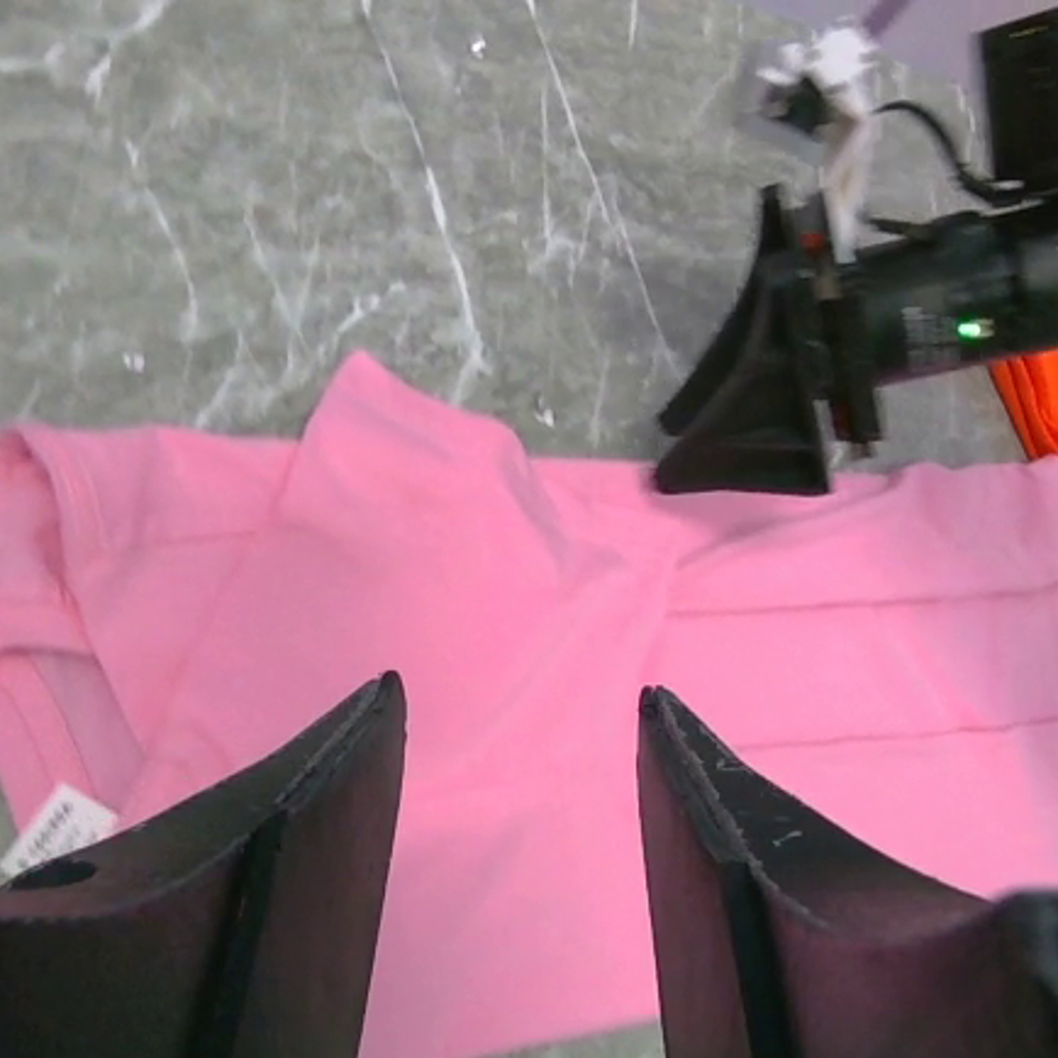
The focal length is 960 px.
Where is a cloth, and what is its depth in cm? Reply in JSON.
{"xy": [174, 596], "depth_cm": 33.3}
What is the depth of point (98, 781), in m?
0.310
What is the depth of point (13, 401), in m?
0.325
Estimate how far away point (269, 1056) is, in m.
0.083
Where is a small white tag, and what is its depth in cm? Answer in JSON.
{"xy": [69, 822], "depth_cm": 30.2}
